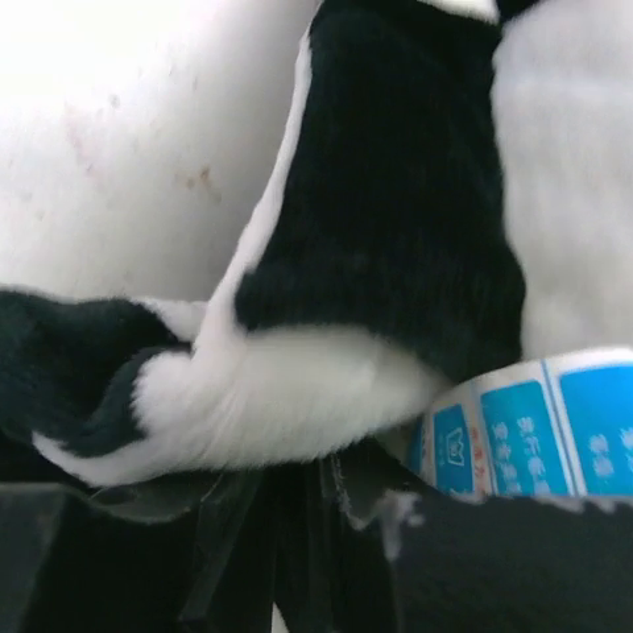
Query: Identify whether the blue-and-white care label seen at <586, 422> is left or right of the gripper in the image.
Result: Hmm, right.
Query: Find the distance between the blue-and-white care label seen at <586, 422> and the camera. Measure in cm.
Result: The blue-and-white care label seen at <586, 422> sits about 8.9 centimeters away.
